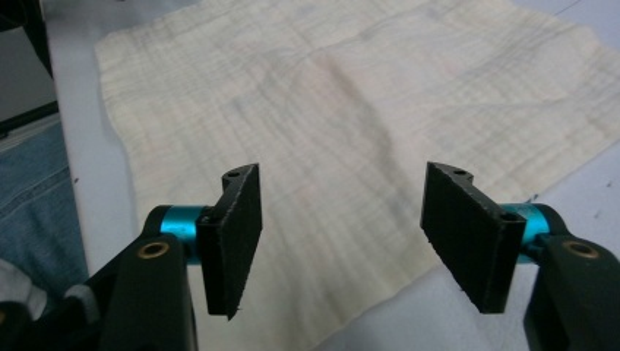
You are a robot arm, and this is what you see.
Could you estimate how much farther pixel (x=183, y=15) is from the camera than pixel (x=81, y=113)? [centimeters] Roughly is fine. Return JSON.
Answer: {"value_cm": 6}
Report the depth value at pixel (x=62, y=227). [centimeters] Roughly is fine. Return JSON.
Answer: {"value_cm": 29}
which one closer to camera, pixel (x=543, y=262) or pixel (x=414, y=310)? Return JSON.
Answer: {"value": "pixel (x=543, y=262)"}
